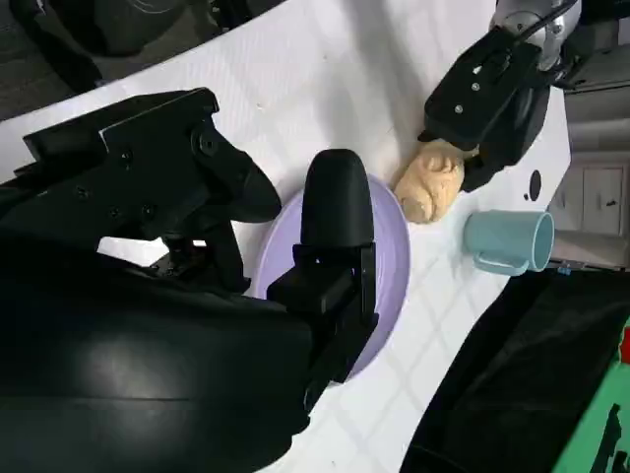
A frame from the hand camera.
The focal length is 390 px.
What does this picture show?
Black robot grippers work over a white table that holds a round plate, a mug and a tan, bread-like item.
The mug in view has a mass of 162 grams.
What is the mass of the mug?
The mug has a mass of 162 grams.
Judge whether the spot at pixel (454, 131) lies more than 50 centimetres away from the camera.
No
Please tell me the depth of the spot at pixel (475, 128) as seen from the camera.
28.0 centimetres
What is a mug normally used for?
Drinking hot beverages
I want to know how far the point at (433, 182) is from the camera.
37.3 centimetres
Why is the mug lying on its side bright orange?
The mug isn't orange; it is a light teal blue.
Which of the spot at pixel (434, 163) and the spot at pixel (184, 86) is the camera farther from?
The spot at pixel (434, 163)
